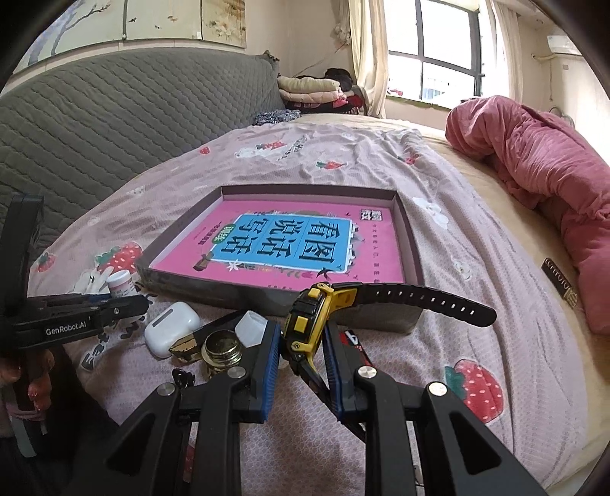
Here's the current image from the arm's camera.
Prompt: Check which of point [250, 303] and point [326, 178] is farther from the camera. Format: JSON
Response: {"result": "point [326, 178]"}

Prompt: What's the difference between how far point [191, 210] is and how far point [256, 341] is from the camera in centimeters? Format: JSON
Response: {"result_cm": 17.4}

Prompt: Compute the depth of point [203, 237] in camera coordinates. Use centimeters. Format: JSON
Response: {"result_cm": 30.8}

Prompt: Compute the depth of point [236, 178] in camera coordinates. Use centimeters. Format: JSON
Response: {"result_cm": 49.2}

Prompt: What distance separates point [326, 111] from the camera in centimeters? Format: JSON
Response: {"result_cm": 160.4}

